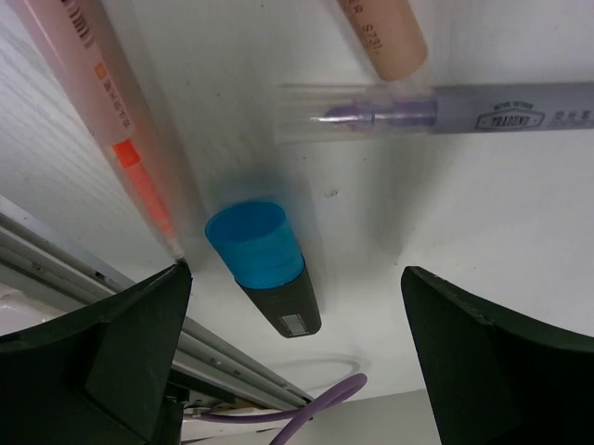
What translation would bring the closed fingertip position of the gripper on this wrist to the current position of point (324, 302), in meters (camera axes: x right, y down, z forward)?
(0.016, 0.021, 0.040)

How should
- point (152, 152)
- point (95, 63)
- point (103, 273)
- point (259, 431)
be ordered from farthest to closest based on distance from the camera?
point (259, 431) → point (103, 273) → point (152, 152) → point (95, 63)

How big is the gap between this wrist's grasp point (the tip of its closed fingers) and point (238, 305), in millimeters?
47

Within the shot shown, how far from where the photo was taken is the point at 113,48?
7.4cm

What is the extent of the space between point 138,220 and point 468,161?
107mm

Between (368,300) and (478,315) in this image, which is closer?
(478,315)

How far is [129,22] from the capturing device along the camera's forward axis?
71 mm

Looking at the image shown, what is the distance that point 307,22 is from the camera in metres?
0.074

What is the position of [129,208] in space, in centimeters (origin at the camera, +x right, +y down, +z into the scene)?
(-5.2, -0.4, 11.6)

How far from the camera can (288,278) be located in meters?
0.132

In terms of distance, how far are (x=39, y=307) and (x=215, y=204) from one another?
0.115 meters

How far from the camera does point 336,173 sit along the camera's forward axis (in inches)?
4.38

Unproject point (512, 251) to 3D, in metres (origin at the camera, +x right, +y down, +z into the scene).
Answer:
(0.098, 0.014, 0.163)

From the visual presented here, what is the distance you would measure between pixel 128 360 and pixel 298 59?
8.6cm

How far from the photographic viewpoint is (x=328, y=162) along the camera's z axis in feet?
0.352

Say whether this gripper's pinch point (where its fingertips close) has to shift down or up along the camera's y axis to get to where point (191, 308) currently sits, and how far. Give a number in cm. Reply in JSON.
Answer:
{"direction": "down", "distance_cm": 2.2}

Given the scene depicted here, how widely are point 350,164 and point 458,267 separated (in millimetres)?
95

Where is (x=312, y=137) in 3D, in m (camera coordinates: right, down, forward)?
(0.005, -0.022, 0.099)

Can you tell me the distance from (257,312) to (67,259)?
9.3 cm

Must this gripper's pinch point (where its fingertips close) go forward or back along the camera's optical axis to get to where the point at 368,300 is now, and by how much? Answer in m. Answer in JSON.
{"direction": "forward", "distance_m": 0.043}

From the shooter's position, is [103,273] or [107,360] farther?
[103,273]

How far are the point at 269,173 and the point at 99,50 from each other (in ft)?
0.170

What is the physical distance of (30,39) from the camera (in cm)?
7.2

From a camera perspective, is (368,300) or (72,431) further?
(368,300)

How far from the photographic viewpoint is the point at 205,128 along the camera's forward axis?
0.093 metres

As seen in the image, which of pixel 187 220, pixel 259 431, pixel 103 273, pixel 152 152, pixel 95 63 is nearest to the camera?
pixel 95 63

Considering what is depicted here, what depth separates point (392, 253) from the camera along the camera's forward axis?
15.4 centimetres
